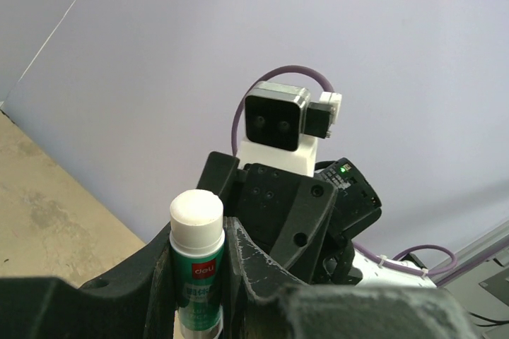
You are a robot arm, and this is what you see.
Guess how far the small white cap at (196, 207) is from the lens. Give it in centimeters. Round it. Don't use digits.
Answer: ten centimetres
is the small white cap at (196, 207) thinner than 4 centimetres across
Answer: yes
